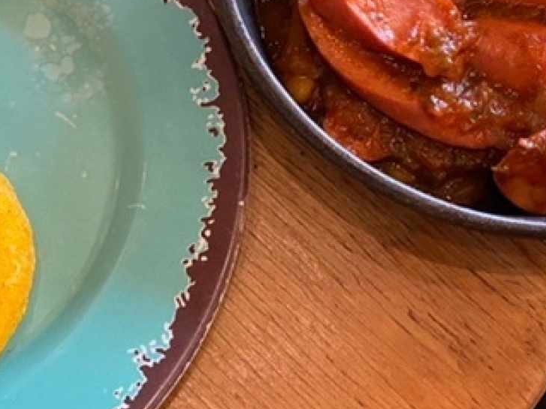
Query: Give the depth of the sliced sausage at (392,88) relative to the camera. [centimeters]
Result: Approx. 49.3 cm.
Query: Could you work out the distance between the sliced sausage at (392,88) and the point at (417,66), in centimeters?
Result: Approx. 1.1 cm.
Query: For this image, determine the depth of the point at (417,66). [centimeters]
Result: Approx. 49.7 cm.
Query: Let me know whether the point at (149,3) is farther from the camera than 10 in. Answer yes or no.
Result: Yes.
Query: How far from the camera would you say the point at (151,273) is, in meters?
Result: Approx. 0.485 m.
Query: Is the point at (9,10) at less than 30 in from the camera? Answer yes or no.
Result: Yes.
